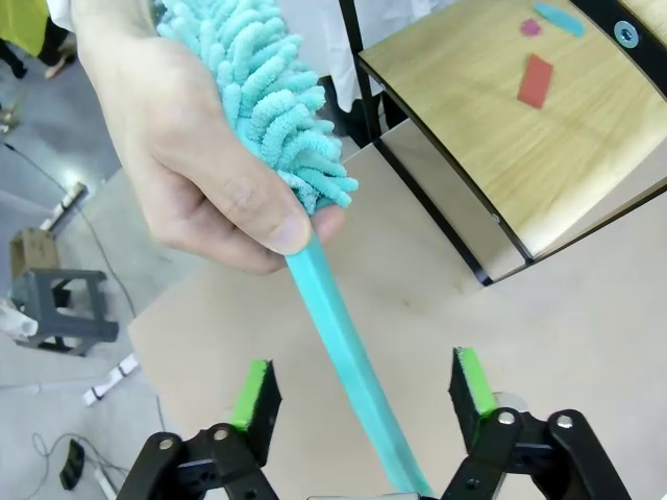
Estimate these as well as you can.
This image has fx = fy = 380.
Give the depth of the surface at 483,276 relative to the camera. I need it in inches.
14.8
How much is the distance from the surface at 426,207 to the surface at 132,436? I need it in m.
1.621
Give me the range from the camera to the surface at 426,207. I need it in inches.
15.7
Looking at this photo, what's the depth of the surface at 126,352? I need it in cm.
142.0
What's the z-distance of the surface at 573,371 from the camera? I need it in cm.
34.0
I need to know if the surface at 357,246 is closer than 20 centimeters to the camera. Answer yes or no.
no
